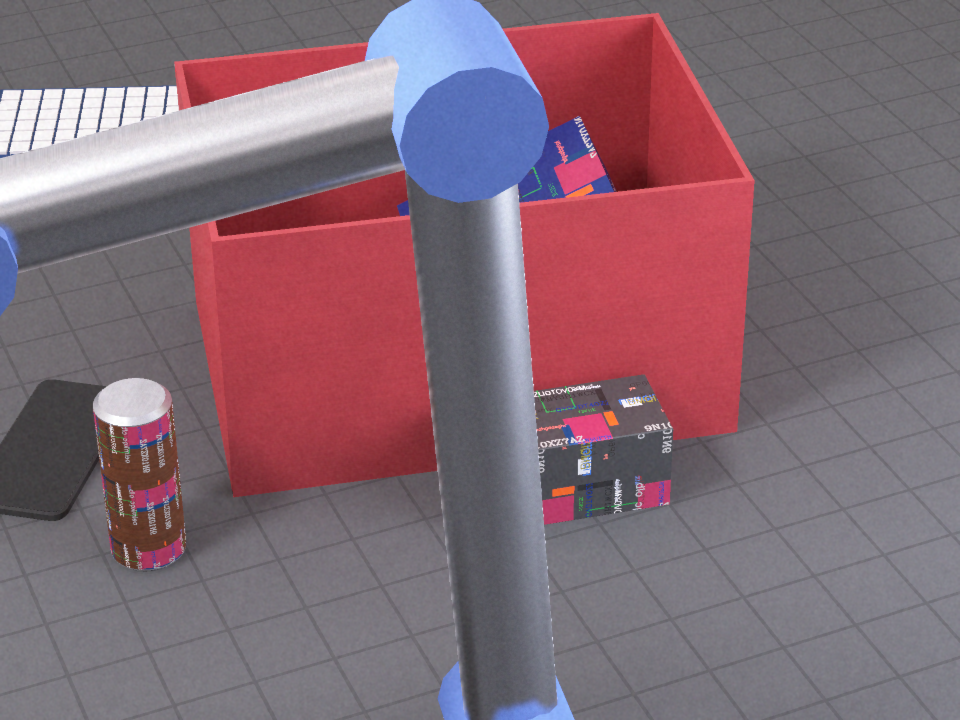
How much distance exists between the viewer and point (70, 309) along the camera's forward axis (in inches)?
76.46

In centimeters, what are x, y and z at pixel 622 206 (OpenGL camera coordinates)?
(9.9, 10.7, -166.5)

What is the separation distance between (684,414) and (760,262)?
25.6 centimetres

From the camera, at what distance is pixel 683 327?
68.33 inches

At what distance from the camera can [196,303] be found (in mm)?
1947

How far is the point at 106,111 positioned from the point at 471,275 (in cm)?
106.6

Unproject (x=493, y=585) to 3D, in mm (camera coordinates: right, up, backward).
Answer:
(7, -122, -1297)

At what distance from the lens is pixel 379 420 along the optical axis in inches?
68.05

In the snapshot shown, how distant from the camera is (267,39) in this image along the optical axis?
2320 millimetres

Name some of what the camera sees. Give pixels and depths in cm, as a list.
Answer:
- can (140,473): 162.0 cm

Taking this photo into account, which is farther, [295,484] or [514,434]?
[295,484]

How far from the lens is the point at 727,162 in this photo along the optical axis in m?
1.718

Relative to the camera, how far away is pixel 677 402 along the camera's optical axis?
177.4 centimetres

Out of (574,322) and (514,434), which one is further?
(574,322)

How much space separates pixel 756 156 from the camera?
6.997 ft

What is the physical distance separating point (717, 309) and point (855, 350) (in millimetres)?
201

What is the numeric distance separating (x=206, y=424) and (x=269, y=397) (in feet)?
0.433

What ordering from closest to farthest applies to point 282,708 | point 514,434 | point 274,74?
point 514,434 → point 282,708 → point 274,74
